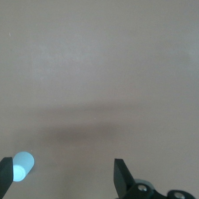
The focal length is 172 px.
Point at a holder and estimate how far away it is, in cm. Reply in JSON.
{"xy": [22, 166], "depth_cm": 53.8}
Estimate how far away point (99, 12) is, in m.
0.563
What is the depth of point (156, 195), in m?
0.104
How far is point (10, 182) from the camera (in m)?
0.150
